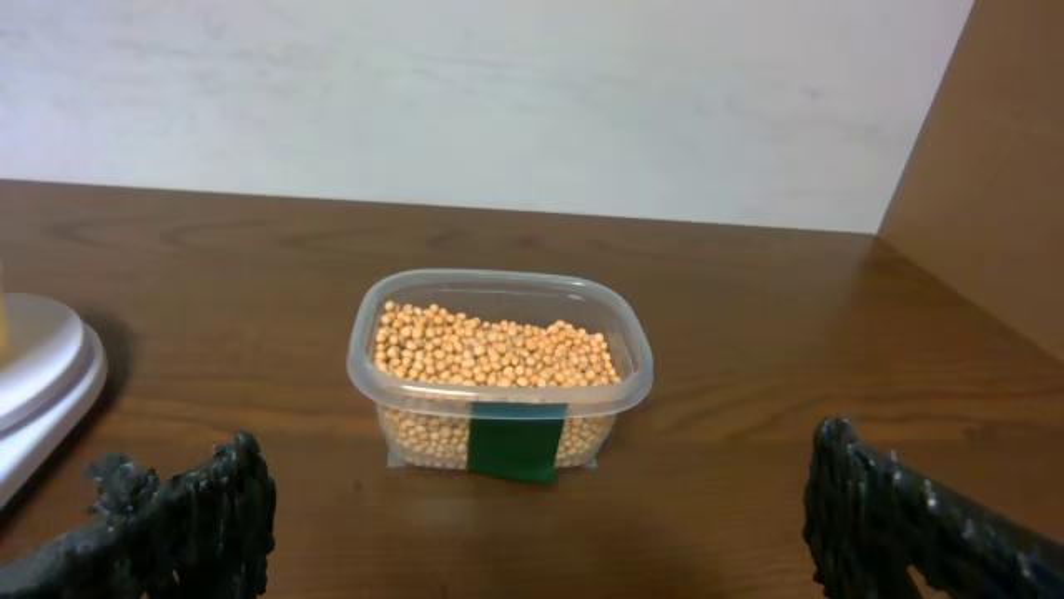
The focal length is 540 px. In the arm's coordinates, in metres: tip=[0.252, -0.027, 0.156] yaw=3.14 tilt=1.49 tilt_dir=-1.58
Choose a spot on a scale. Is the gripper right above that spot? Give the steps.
Scale: pixel (54, 360)
Spot straight below the gripper: below the image
Gap right in the image ~ -0.246 m
Gap up in the image ~ 0.168 m
Image right, in the arm's axes = (cos(yaw), sin(yaw)) = (cos(3.14), sin(3.14)) = (-1.000, 0.002)
Image up, in the arm's axes = (-sin(yaw), cos(yaw)) = (-0.002, -1.000)
Move = gap right * image right + gap up * image up = -0.246 * (-1.000, 0.002) + 0.168 * (-0.002, -1.000) = (0.246, -0.168) m
New position = tip + move = (0.252, -0.027) + (0.246, -0.168) = (0.498, -0.195) m
Length of the move = sqrt(0.246**2 + (-0.168)**2) = 0.298 m
Lined up (within 0.02 m)? 0.298 >= 0.02, so no
